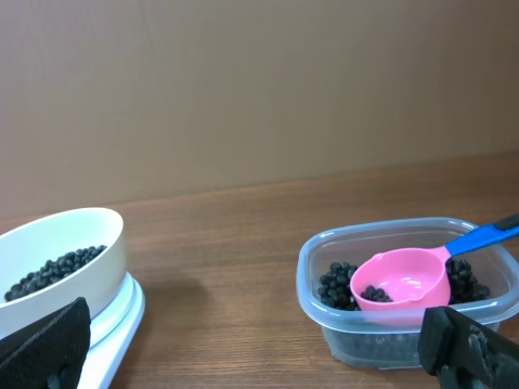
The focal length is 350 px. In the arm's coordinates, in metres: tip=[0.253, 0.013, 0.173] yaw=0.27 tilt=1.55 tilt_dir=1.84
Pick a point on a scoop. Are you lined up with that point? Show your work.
Scoop: at (405, 270)
Where the gripper would land if it went straight down: below the image
Error right in the image ≈ 0.098 m
Error up in the image ≈ 0.163 m
Image right, in the arm's axes = (cos(yaw), sin(yaw)) = (cos(0.27), sin(0.27)) = (0.964, 0.267)
Image up, in the arm's axes = (-sin(yaw), cos(yaw)) = (-0.267, 0.964)
Move = error right * image right + error up * image up = 0.098 * (0.964, 0.267) + 0.163 * (-0.267, 0.964) = (0.051, 0.183) m
Goal = tip + move = (0.253, 0.013) + (0.051, 0.183) = (0.304, 0.196) m
Distance to move = sqrt(0.051^2 + 0.183^2) = 0.190 m
Lined up (within 0.02 m)? 0.190 >= 0.02, so no
